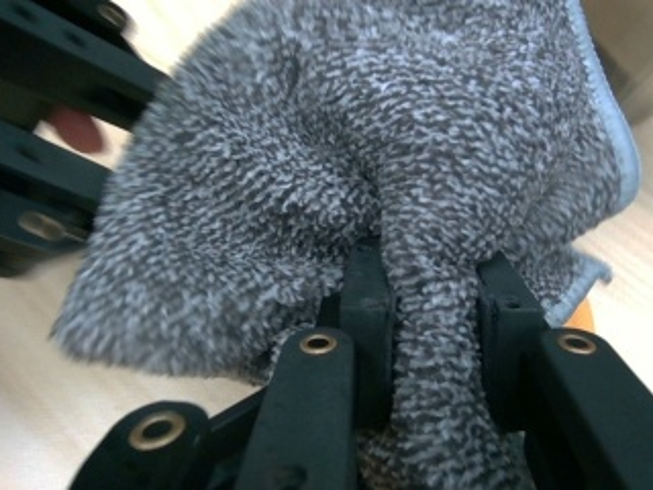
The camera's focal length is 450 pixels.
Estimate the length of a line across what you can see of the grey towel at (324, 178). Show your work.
Actual size ~ 10.6 cm
Edge pixels: (148, 109), (577, 279)
Size in pixels = sqrt((577 - 148)**2 + (279 - 109)**2) = 461 px
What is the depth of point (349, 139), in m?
0.087
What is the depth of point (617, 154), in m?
0.096
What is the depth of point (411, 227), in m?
0.081
